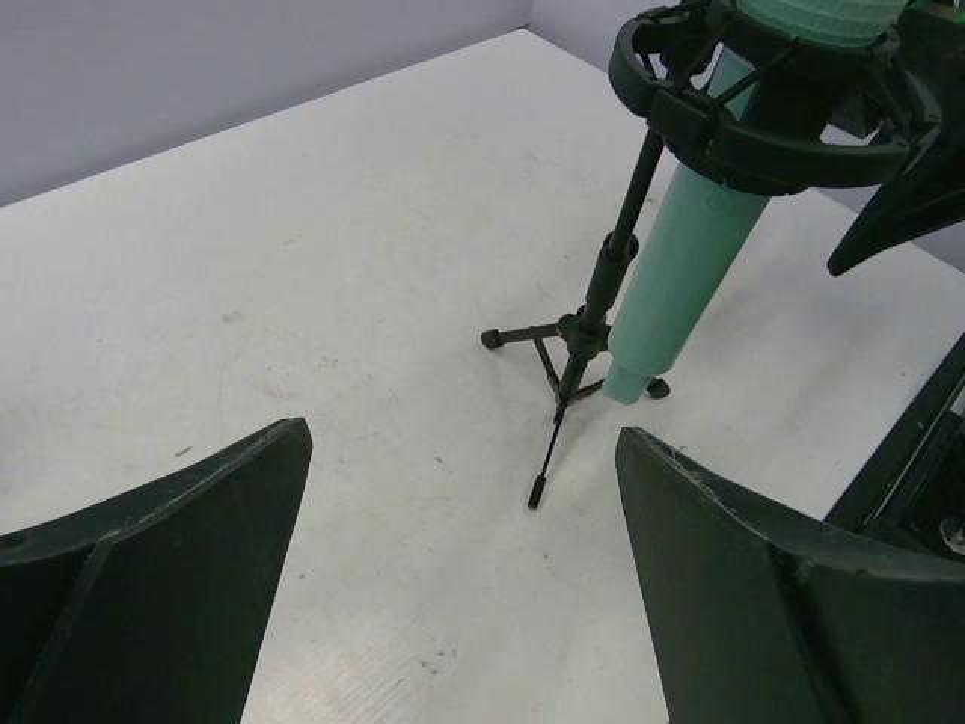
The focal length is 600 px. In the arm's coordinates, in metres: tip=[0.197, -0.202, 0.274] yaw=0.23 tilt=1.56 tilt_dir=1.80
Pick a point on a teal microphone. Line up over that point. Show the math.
Teal microphone: pixel (704, 222)
Spot straight below the gripper: (429, 671)
Gap right in the image ≈ 0.082 m
Gap up in the image ≈ 0.089 m
Image right, in the arm's axes = (cos(yaw), sin(yaw)) = (cos(0.23), sin(0.23)) = (0.974, 0.228)
Image up, in the arm's axes = (-sin(yaw), cos(yaw)) = (-0.228, 0.974)
Move = gap right × image right + gap up × image up = 0.082 × (0.974, 0.228) + 0.089 × (-0.228, 0.974) = (0.060, 0.105) m
Goal = tip + move = (0.197, -0.202) + (0.060, 0.105) = (0.257, -0.097) m
Length of the move = √(0.060² + 0.105²) = 0.121 m
Already lined up (within 0.02 m)? 0.121 ≥ 0.02, so no
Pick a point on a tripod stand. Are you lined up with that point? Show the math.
Tripod stand: pixel (584, 331)
Spot straight below the gripper: (429, 671)
Gap right in the image ≈ 0.087 m
Gap up in the image ≈ 0.187 m
Image right, in the arm's axes = (cos(yaw), sin(yaw)) = (cos(0.23), sin(0.23)) = (0.974, 0.228)
Image up, in the arm's axes = (-sin(yaw), cos(yaw)) = (-0.228, 0.974)
Move = gap right × image right + gap up × image up = 0.087 × (0.974, 0.228) + 0.187 × (-0.228, 0.974) = (0.042, 0.202) m
Goal = tip + move = (0.197, -0.202) + (0.042, 0.202) = (0.239, 0.000) m
Length of the move = √(0.042² + 0.202²) = 0.206 m
Lined up (within 0.02 m)? 0.206 ≥ 0.02, so no
